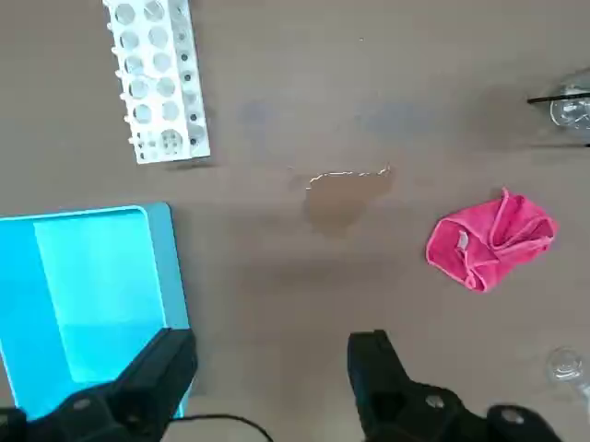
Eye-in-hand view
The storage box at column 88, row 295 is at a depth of 23 in.
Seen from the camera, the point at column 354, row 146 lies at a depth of 21 in.
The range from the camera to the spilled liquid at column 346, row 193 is 21 in.
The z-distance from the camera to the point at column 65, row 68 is 20 in.
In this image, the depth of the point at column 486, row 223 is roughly 21 in.
